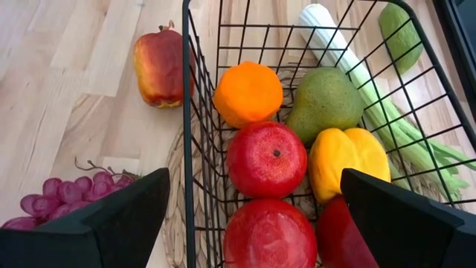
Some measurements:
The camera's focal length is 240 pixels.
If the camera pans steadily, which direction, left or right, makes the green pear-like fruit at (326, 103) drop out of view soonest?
left

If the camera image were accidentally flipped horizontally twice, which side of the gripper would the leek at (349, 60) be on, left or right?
right

